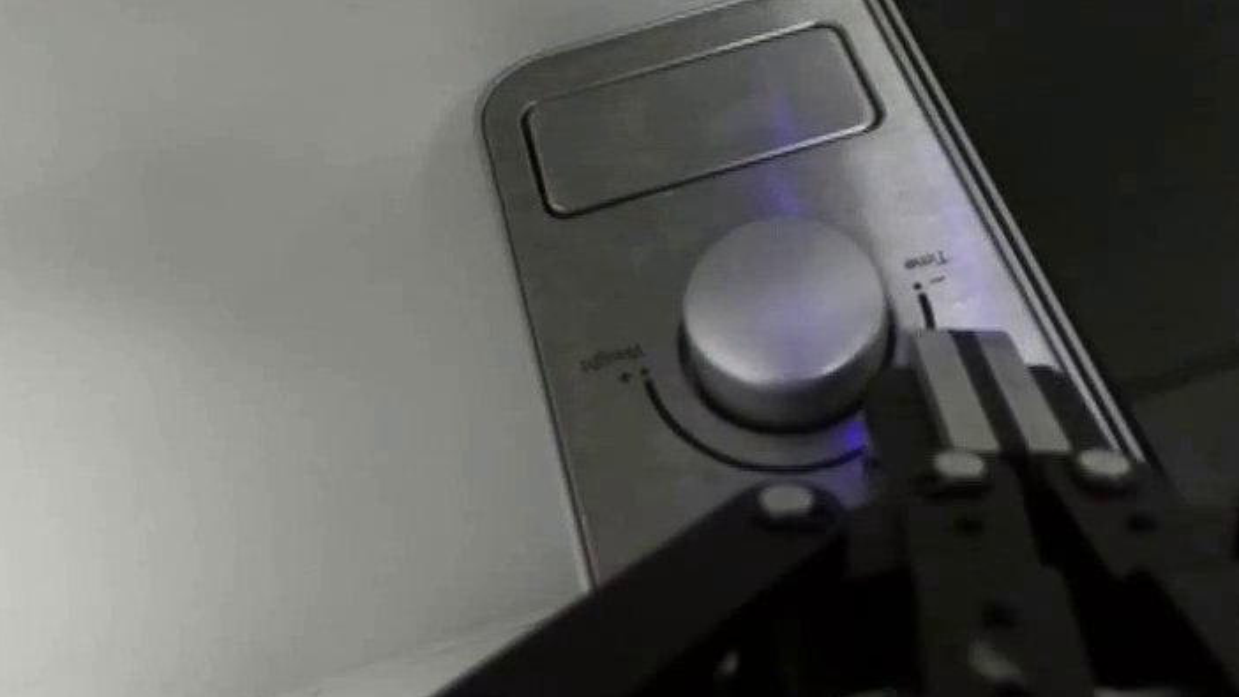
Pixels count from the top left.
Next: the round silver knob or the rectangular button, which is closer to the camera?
The round silver knob.

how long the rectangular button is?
Roughly 0.059 m.

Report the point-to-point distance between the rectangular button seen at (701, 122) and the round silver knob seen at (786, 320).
Roughly 0.051 m.

